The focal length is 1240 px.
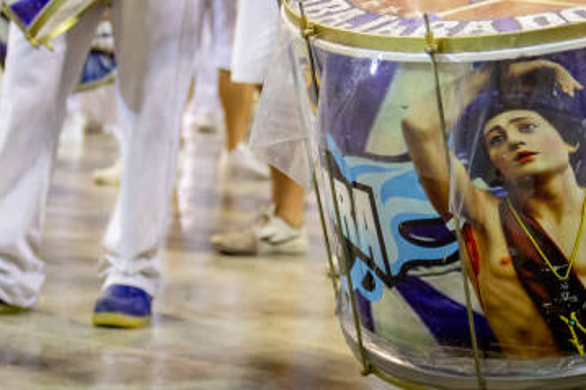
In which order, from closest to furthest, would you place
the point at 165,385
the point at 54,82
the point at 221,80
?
the point at 165,385 < the point at 54,82 < the point at 221,80

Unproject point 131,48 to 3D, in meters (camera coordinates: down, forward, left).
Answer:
(-0.40, 3.39, 0.44)

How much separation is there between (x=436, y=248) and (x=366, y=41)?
31cm

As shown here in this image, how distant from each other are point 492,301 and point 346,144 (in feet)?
1.00

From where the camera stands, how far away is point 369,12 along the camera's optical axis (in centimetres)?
176

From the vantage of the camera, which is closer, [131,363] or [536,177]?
[536,177]

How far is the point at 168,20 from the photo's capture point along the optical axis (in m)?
3.38

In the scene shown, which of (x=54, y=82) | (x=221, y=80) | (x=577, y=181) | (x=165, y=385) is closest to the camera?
(x=577, y=181)

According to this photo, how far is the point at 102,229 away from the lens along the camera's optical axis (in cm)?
460

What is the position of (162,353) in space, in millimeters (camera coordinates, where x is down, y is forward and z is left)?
(383, 3055, 315)

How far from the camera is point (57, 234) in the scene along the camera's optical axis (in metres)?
4.44

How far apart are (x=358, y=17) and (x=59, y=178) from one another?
13.3ft

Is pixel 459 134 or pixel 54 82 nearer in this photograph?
pixel 459 134

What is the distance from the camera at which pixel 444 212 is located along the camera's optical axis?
172 cm

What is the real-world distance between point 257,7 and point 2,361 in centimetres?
189

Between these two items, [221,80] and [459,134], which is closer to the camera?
[459,134]

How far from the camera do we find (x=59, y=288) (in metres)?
3.66

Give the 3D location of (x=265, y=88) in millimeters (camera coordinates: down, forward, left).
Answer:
(-172, 2015, 45)

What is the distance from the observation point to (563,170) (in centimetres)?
166

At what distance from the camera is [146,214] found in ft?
11.2

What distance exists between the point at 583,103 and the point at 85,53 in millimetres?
2093

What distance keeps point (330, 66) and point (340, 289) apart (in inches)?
17.7

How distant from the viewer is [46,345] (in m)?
3.08
